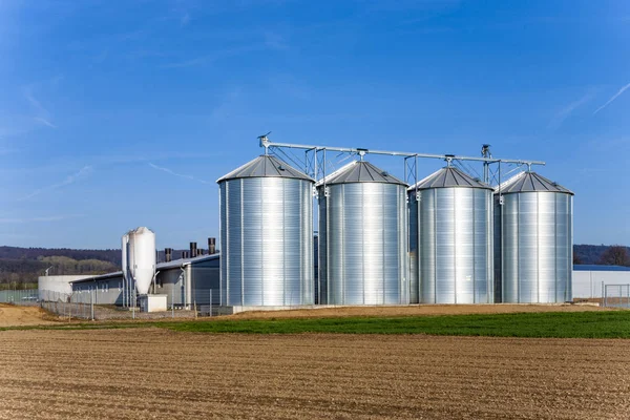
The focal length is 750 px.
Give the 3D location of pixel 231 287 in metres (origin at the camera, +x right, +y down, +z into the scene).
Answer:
(-6.29, 5.82, 56.88)

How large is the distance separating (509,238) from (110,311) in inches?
1412

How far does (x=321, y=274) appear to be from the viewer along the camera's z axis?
2431 inches

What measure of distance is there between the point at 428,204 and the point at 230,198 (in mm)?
18251

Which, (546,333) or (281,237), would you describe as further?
(281,237)

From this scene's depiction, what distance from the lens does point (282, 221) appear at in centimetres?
5647

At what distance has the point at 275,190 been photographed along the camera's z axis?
5675 centimetres

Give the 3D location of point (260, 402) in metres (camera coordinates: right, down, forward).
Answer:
(-1.28, 4.56, 17.88)

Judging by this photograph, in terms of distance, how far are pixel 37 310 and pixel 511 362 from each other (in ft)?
181

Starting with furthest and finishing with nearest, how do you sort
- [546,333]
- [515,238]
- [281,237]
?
[515,238]
[281,237]
[546,333]

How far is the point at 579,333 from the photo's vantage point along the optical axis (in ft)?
120

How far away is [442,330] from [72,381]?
21696 millimetres

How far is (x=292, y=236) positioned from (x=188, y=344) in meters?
24.1

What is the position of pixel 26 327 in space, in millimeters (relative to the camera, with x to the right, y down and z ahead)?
(-18767, 7623, 49125)

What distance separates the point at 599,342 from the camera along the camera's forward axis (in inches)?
1281

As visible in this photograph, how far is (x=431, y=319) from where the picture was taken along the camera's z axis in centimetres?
4719

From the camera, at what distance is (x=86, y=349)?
3203 cm

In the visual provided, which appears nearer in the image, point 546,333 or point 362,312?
point 546,333

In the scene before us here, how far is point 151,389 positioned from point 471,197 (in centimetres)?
4898

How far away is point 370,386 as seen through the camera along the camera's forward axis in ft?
65.7

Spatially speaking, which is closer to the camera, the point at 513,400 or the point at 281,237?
the point at 513,400

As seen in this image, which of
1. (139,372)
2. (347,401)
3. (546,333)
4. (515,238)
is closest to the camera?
(347,401)

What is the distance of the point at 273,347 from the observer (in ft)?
104
